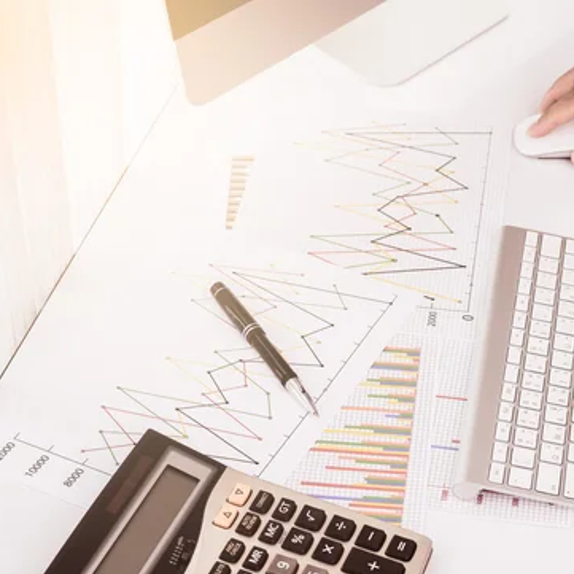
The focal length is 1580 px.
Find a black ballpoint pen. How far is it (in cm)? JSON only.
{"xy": [261, 344], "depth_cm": 140.6}
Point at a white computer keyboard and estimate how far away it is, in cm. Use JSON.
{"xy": [554, 364], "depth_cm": 140.5}
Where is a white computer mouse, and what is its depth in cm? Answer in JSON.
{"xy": [566, 135], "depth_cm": 164.2}
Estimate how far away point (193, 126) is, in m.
1.678
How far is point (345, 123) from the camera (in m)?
1.676
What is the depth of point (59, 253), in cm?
149.7
